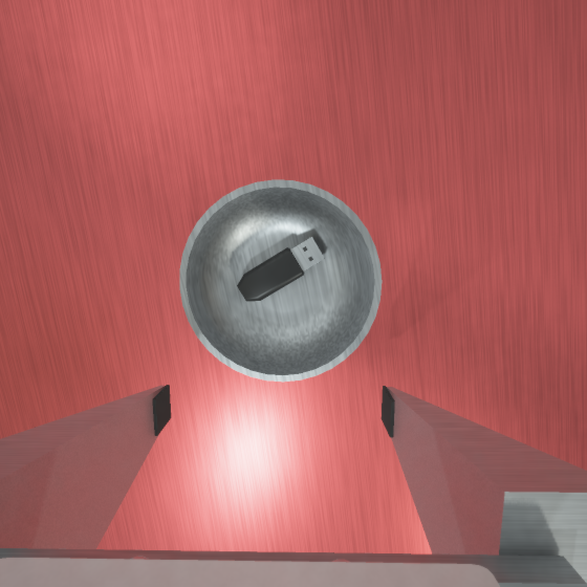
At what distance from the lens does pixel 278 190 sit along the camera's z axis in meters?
0.141

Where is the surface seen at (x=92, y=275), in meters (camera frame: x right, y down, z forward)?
(-0.106, -0.010, 0.175)

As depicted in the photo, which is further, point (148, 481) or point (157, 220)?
point (148, 481)

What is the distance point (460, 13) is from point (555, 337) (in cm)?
15.8

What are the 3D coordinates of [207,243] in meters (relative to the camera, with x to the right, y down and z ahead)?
(-0.040, -0.023, 0.151)

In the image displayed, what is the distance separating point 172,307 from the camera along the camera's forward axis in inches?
6.88

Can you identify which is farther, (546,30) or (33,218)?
(33,218)

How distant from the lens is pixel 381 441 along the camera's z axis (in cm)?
17.9

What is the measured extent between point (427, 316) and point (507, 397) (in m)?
0.061

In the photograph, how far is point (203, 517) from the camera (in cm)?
19.2

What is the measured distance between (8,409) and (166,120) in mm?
183

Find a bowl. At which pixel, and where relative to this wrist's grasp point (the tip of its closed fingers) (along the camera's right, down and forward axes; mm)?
[298, 311], offset (10, -37, 26)

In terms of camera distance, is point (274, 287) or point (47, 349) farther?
point (47, 349)

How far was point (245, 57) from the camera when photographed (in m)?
0.155

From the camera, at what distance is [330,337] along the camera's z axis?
159 millimetres

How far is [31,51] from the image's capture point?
0.161m

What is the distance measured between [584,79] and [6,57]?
0.271 m

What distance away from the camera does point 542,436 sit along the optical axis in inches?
6.81

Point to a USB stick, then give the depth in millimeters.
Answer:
(279, 270), 154 millimeters
